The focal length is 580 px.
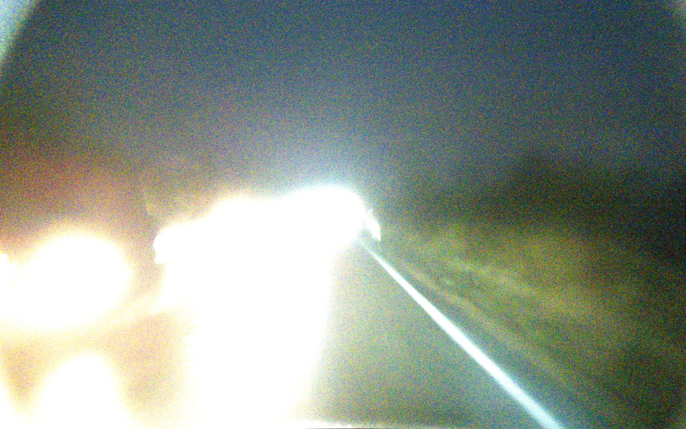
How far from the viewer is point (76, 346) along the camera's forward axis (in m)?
6.79

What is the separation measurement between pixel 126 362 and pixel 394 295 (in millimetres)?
5772

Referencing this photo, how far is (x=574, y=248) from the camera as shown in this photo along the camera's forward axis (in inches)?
527

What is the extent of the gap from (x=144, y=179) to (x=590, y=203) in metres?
20.0

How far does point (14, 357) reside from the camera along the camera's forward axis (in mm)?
5988

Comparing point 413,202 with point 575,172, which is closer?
point 575,172

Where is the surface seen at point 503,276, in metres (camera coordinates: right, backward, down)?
(4.13, -15.41, 1.66)

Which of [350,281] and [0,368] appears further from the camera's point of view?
[350,281]

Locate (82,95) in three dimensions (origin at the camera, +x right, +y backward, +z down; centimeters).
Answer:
(-991, -2147, -407)

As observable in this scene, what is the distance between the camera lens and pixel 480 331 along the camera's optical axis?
7.54 m

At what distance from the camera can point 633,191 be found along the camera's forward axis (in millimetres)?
12746

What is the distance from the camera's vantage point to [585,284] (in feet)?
36.9

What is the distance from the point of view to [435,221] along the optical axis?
31.0 m

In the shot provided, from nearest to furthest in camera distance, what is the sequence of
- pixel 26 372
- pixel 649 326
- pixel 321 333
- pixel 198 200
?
pixel 26 372
pixel 321 333
pixel 649 326
pixel 198 200

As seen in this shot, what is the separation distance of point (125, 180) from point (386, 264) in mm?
14066

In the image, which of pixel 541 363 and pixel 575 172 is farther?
pixel 575 172

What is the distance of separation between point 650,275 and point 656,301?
2295 millimetres

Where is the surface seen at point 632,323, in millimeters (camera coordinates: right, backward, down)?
(4387, -8908, 1648)

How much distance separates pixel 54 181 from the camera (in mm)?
19702

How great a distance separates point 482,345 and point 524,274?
8904mm

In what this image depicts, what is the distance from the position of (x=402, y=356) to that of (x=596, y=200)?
26.9 ft

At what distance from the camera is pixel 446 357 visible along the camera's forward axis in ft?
20.5

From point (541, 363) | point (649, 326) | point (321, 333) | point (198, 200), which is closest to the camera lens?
point (541, 363)
